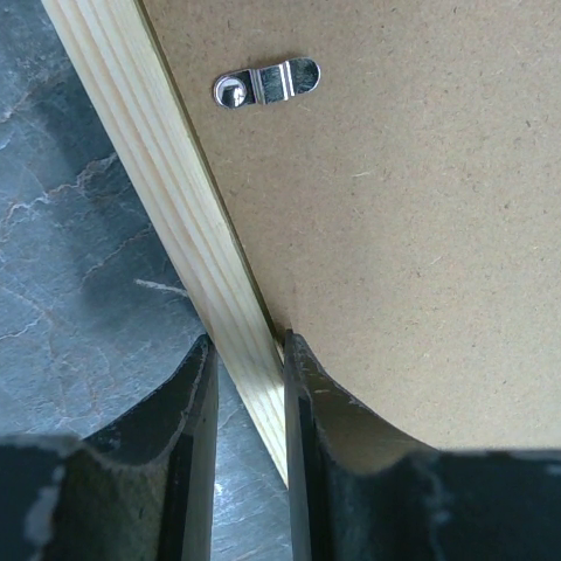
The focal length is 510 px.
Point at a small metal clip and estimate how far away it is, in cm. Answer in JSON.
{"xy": [270, 84], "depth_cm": 11.9}
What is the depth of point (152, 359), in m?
0.158
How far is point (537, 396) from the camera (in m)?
0.200
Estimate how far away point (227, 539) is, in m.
0.217
